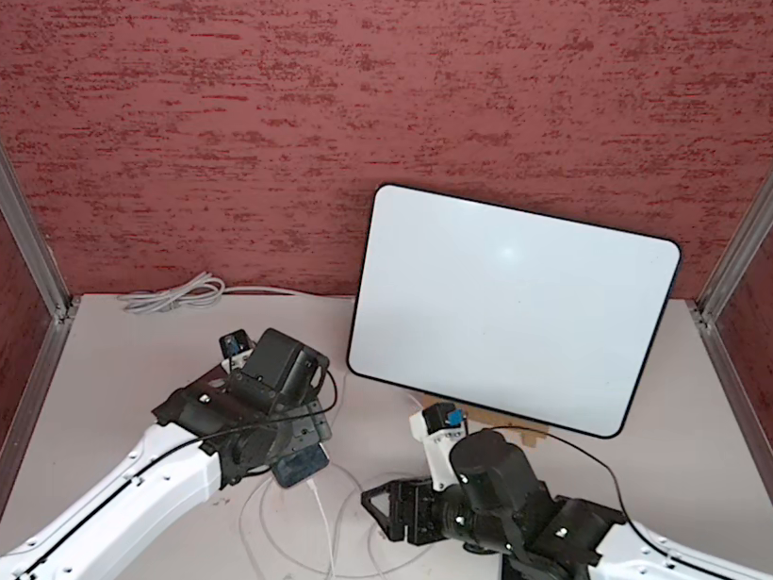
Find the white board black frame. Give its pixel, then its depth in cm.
(526, 314), 91.8 cm
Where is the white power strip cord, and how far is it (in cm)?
(204, 285), 122.0 cm
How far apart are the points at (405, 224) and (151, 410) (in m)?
0.515
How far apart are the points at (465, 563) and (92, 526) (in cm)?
57.6
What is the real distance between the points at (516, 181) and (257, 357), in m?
0.634
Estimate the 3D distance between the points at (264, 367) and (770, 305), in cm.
90.7
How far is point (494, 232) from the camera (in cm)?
92.3
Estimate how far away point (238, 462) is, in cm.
56.8
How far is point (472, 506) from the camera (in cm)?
64.8
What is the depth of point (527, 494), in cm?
62.4
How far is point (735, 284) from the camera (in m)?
1.205
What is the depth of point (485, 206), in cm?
93.0
